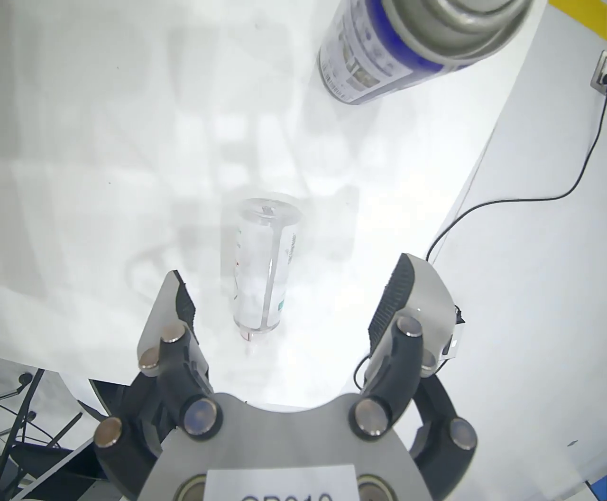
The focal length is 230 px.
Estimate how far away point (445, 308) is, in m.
0.085
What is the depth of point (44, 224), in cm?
16.4
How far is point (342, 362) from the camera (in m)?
0.245
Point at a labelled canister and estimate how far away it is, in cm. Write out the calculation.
Pixel: (266, 232)
Endpoints: (234, 265), (288, 274)
Span in pixels = √((288 − 234)² + (274 − 265)²) = 55 px
Real span ≈ 3.8 cm
Depth = focal length × real span ÷ span in pixels = 230 × 3.8 ÷ 55 = 15.9 cm
